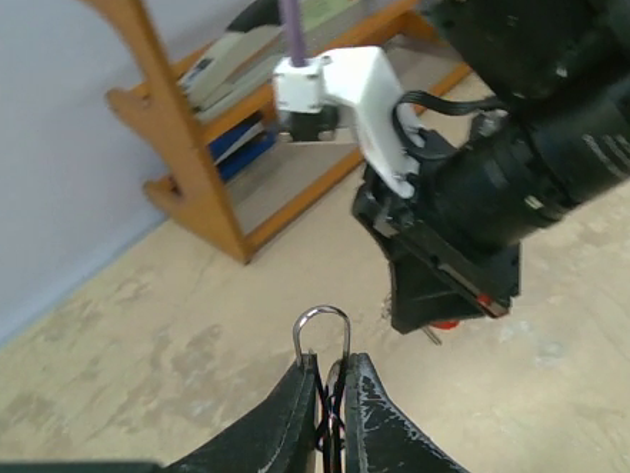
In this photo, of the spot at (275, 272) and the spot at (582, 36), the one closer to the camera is the spot at (582, 36).
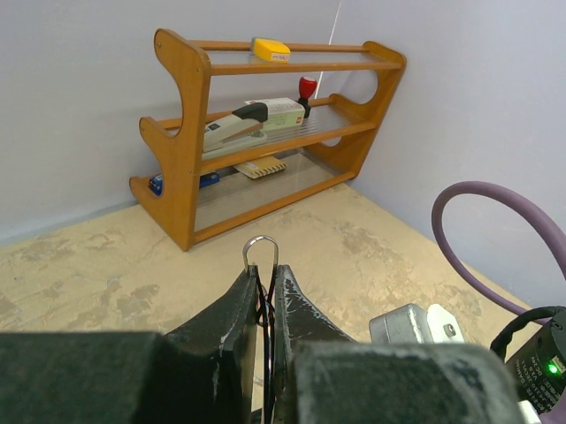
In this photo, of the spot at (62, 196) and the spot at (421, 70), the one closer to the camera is the spot at (62, 196).
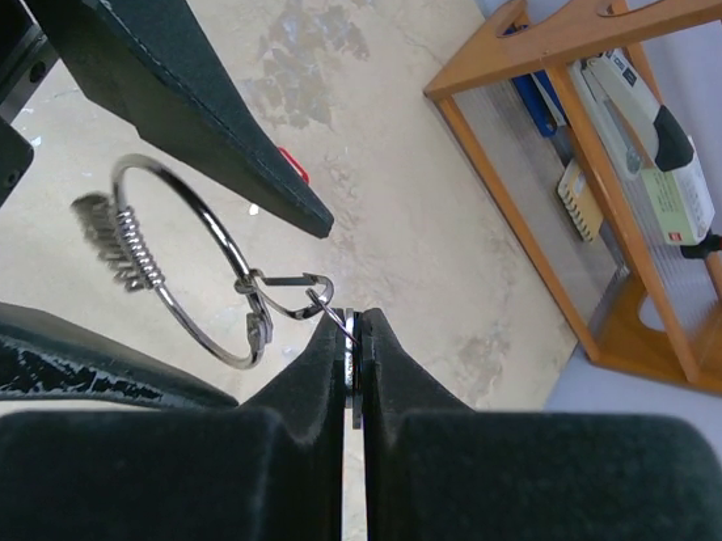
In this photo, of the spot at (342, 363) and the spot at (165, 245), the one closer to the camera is the spot at (342, 363).
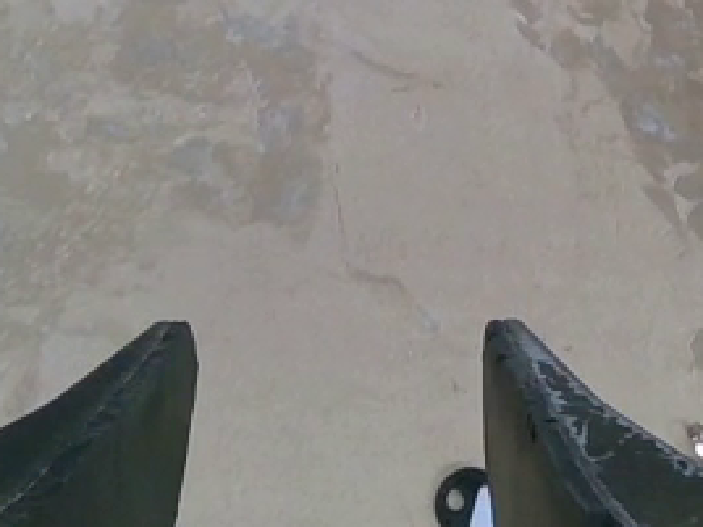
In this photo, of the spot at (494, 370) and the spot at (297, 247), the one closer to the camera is the spot at (494, 370).
